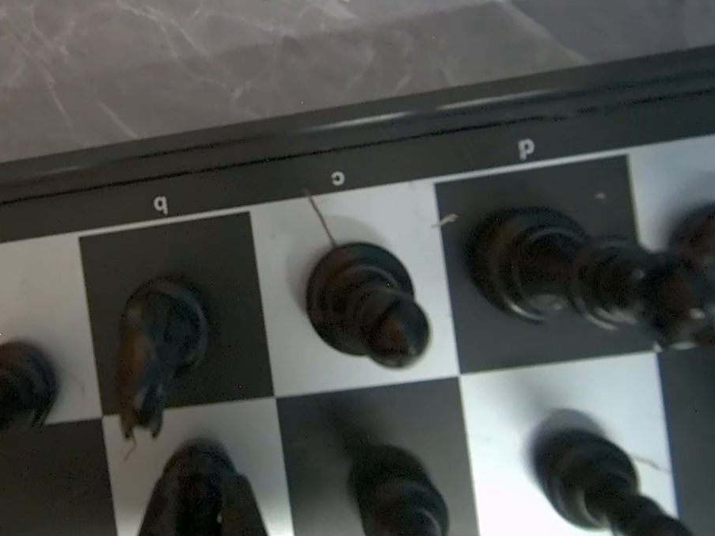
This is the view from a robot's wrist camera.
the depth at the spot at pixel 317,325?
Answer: 10.3 centimetres.
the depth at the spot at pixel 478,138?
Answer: 11.1 centimetres.
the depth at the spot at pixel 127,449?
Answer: 10.5 centimetres.
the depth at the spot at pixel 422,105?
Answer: 10.7 centimetres.
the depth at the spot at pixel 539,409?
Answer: 11.9 centimetres.
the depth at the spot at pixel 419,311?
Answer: 8.1 centimetres.
